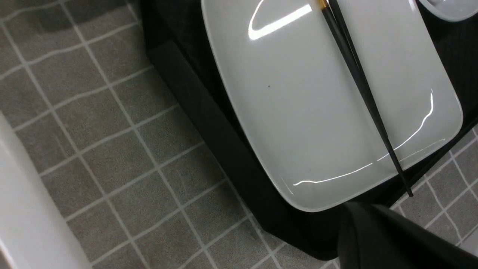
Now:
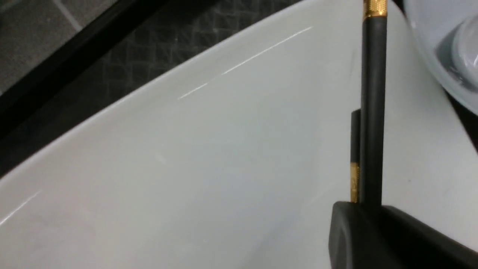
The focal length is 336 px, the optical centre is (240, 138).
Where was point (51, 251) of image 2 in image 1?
[230, 17]
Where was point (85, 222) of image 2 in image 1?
[245, 10]
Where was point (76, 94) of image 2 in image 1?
out of view
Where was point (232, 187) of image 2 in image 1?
[310, 19]
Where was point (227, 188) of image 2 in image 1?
[308, 19]
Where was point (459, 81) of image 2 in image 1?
out of view
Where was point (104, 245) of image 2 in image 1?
[251, 24]
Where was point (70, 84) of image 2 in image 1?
out of view
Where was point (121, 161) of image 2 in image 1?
out of view
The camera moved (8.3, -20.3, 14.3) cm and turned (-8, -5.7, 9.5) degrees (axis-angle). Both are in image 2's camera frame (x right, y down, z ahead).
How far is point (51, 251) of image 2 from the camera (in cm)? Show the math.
Same point in image 1: (230, 17)
Lens distortion: small
Corrected for the turn = (230, 17) rotated by (8, 5.7, -9.5) degrees = (239, -38)
Disparity in y = -38 - 251 = -289 px
Pixels from centre = -38 - 138 = -176 px
Depth = (focal length · move down - pixels from centre · move ahead) / disparity = (336 · (-20.3) - (-176) · 14.3) / (-289) = (-6820.8 - (-2516.8)) / (-289) = -4304 / (-289) = 14.9 cm
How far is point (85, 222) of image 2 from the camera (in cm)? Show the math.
Same point in image 1: (245, 10)
Lens distortion: small
Corrected for the turn = (245, 10) rotated by (8, 5.7, -9.5) degrees = (253, -49)
Disparity in y = -49 - 222 = -271 px
Pixels from centre = -49 - 138 = -187 px
Depth = (focal length · move down - pixels from centre · move ahead) / disparity = (336 · (-20.3) - (-187) · 14.3) / (-271) = (-6820.8 - (-2674.1)) / (-271) = -4146.7 / (-271) = 15.3 cm
